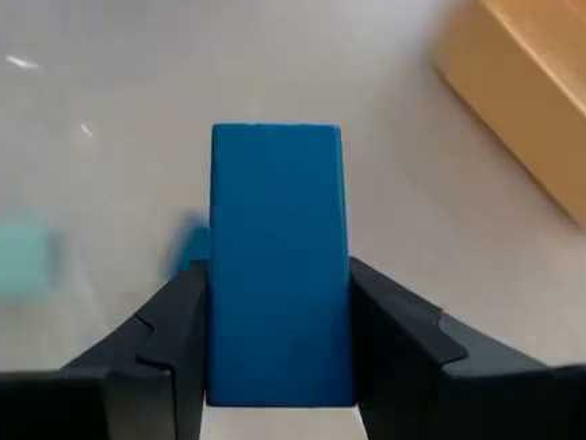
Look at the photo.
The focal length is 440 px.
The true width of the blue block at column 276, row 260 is 2.8 centimeters.
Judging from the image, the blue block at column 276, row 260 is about 5.9 centimeters long.
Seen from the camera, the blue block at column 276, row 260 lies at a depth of 9.0 centimeters.
